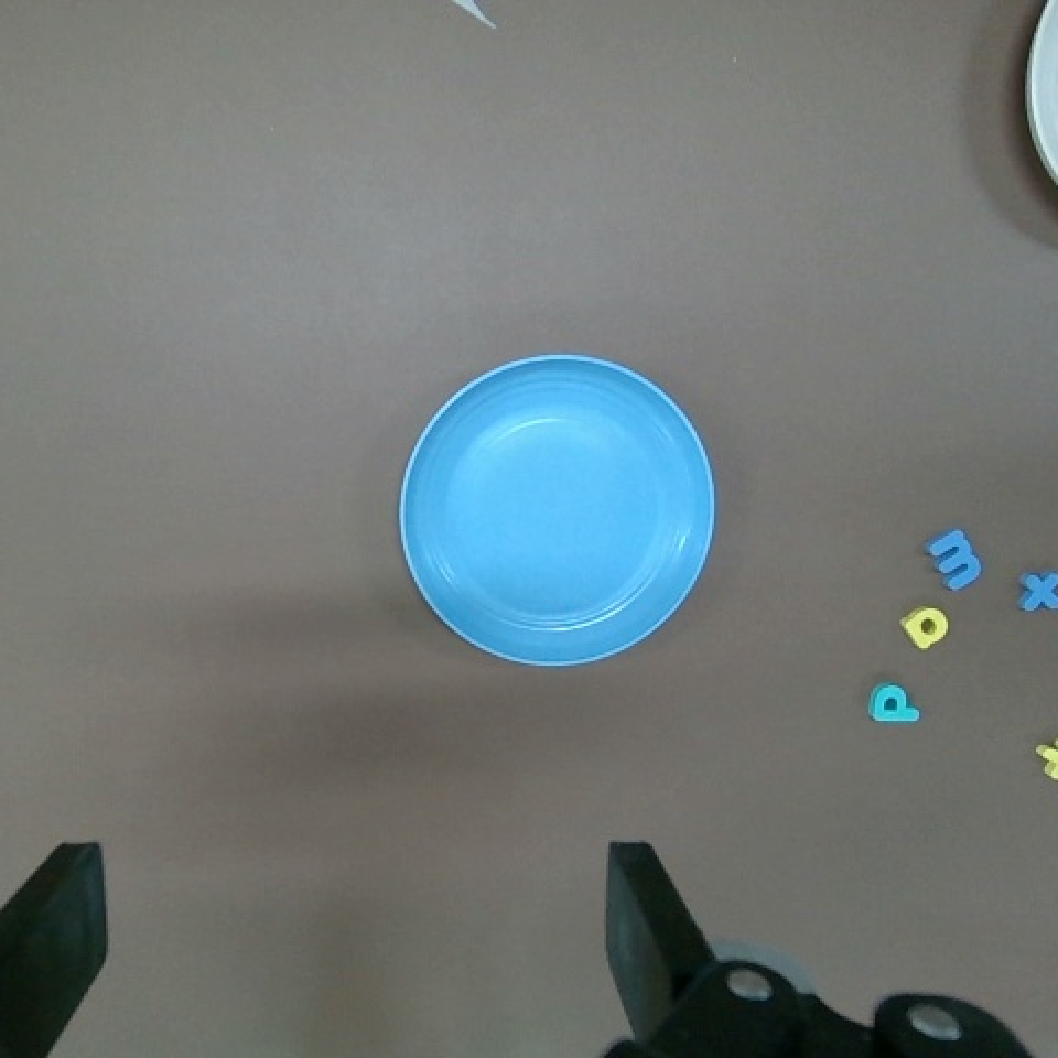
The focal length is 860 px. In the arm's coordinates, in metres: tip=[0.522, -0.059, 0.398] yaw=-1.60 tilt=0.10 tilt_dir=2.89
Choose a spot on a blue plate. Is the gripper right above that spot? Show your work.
Blue plate: pixel (560, 483)
Spot straight below the gripper: (409, 524)
Error right in the picture ≈ 0.097 m
Error up in the picture ≈ 0.021 m
Picture right, in the arm's axes = (cos(yaw), sin(yaw)) = (cos(-1.60), sin(-1.60)) = (-0.029, -1.000)
Picture up, in the arm's axes = (-sin(yaw), cos(yaw)) = (1.000, -0.029)
Move = error right × picture right + error up × picture up = 0.097 × (-0.029, -1.000) + 0.021 × (1.000, -0.029) = (0.018, -0.098) m
Goal = tip + move = (0.522, -0.059) + (0.018, -0.098) = (0.540, -0.157) m
Distance to move = √(0.018² + (-0.098)²) = 0.100 m
Lined up (within 0.02 m)? 0.100 ≥ 0.02, so no
